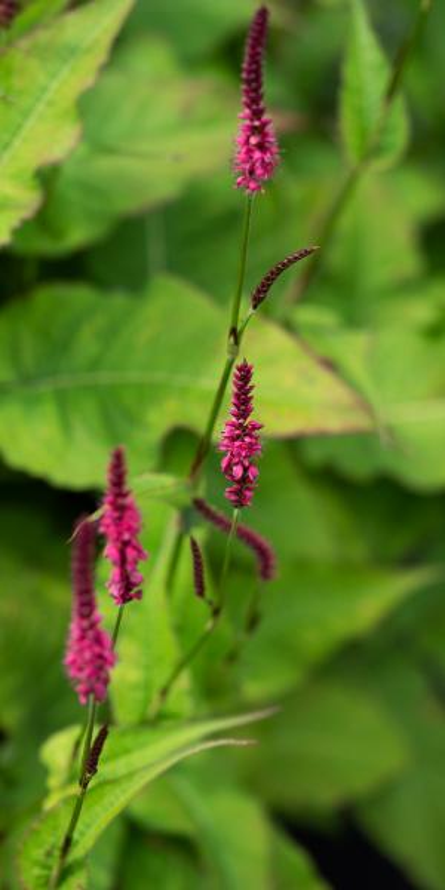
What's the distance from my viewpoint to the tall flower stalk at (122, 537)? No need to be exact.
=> approx. 606 millimeters
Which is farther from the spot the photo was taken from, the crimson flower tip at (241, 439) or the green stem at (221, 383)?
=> the green stem
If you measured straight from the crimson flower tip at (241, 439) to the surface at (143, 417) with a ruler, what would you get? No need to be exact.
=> approx. 344 millimeters
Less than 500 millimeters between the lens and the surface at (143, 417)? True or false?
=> false
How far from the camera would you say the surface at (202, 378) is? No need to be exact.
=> approx. 945 millimeters
